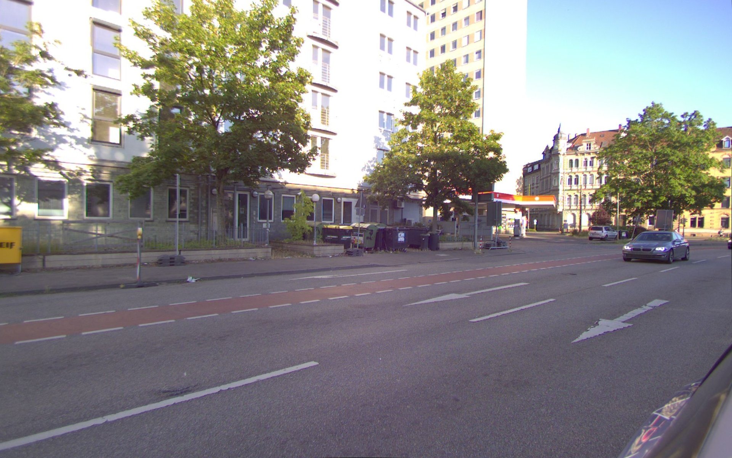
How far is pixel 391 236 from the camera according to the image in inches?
797

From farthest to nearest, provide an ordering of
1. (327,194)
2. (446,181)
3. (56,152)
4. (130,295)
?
(327,194) > (446,181) > (56,152) > (130,295)

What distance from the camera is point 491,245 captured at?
24779mm

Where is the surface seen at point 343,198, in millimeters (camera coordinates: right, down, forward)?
(-1215, -1702, 25858)

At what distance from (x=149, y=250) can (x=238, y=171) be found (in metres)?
3.99

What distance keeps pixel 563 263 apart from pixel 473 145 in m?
9.76

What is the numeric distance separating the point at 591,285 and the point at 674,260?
35.8 ft

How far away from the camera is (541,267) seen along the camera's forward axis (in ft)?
46.2

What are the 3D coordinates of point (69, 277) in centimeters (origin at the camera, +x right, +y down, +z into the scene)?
(-778, 136, 1011)

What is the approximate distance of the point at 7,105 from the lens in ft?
32.3

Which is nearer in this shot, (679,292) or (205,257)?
(679,292)

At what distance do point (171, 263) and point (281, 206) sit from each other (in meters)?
10.3

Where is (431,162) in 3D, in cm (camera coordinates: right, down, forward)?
(385, -330, 2072)

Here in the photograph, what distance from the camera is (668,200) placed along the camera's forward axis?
46314mm

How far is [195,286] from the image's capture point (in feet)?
31.4

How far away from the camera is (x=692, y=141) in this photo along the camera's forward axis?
4601 centimetres

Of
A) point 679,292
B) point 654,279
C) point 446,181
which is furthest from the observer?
point 446,181

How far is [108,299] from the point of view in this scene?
7790 mm

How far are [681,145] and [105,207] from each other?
56731 millimetres

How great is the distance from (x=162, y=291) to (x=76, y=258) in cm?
496

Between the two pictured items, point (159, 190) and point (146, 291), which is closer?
point (146, 291)

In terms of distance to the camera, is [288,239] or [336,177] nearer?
[288,239]

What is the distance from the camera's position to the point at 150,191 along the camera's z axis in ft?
58.7
